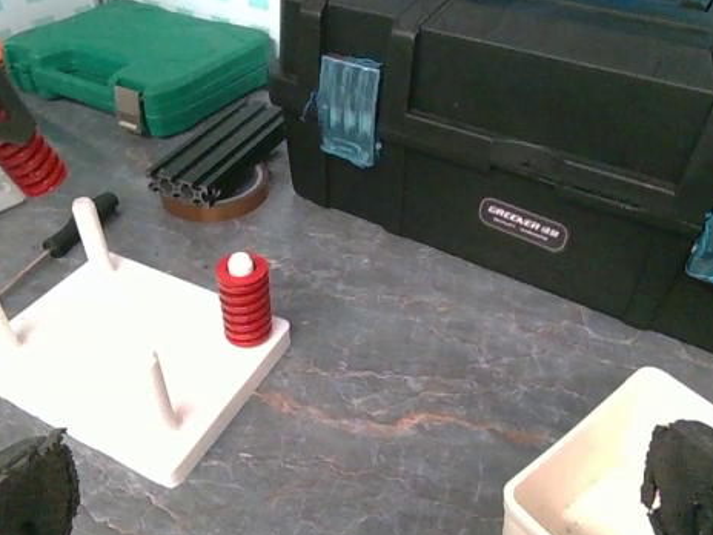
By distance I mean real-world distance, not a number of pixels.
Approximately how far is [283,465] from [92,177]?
1.121 ft

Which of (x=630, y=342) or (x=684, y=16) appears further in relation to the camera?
(x=630, y=342)

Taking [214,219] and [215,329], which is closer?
[215,329]

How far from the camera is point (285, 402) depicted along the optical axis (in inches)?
14.01

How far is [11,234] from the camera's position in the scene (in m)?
0.47

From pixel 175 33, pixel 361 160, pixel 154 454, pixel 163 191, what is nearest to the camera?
pixel 154 454

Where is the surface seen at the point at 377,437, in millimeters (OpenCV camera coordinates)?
(11, 95, 340)

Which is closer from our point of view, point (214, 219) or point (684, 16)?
point (684, 16)

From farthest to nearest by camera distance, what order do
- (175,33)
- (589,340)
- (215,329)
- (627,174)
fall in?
(175,33), (589,340), (215,329), (627,174)

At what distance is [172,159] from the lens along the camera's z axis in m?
0.50

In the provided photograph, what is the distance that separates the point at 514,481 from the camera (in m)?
0.24

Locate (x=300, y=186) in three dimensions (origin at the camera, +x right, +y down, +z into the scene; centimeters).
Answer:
(-4.8, -6.6, 50.6)

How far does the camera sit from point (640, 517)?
1.003ft

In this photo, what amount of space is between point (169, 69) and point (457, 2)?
13.03 inches

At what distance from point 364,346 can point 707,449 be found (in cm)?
31.1

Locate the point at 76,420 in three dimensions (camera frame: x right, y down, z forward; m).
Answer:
(-0.153, 0.083, 0.325)

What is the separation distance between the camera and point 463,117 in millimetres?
382

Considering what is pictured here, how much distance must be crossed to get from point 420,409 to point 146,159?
0.36 m

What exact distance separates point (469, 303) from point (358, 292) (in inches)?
3.03

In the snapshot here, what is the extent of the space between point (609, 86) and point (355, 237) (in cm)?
21.5

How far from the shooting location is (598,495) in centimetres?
31.4

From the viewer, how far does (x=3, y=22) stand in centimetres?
68.7

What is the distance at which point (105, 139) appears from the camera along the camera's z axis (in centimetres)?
58.8
